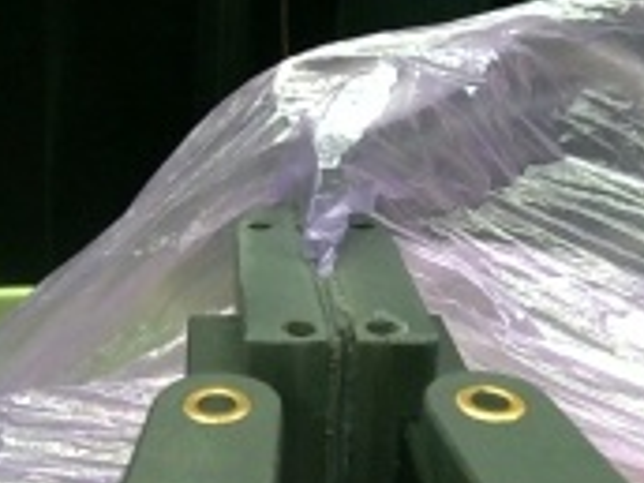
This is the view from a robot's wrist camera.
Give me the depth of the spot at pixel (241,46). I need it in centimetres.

167.0 centimetres

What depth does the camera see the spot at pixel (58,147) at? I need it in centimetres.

157.3 centimetres

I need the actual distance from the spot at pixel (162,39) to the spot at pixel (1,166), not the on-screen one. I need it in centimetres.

42.2 centimetres

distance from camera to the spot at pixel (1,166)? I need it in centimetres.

149.5 centimetres

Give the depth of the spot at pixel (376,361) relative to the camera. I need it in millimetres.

83 millimetres

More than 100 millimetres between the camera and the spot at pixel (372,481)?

no

